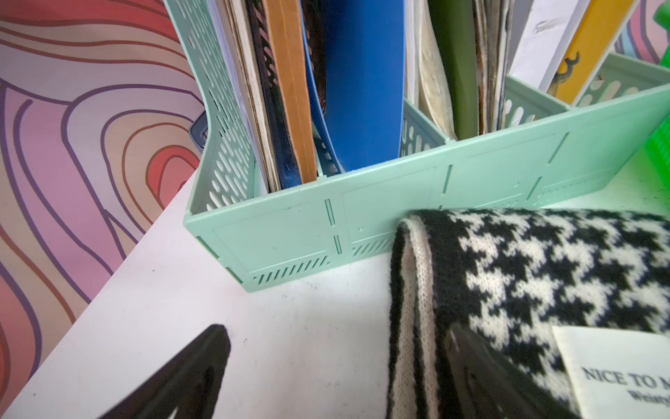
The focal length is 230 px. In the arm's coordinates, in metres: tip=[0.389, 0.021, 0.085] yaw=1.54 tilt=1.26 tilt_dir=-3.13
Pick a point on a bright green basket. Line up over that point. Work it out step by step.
Bright green basket: at (291, 233)
Where the gripper would land: (351, 380)
Gap right in the image ≈ -0.032 m
Gap up in the image ≈ 0.067 m
Image right, in the arm's axes = (cos(yaw), sin(yaw)) = (cos(1.54), sin(1.54)) = (0.031, 1.000)
Image up, in the arm's axes = (-sin(yaw), cos(yaw)) = (-1.000, 0.031)
Move = gap right × image right + gap up × image up = -0.032 × (0.031, 1.000) + 0.067 × (-1.000, 0.031) = (-0.068, -0.030) m
Target = tip + move = (0.389, 0.021) + (-0.068, -0.030) = (0.321, -0.009) m
Length of the move = √((-0.068)² + (-0.030)²) = 0.074 m
Lined up already (within 0.02 m)? 0.074 ≥ 0.02, so no
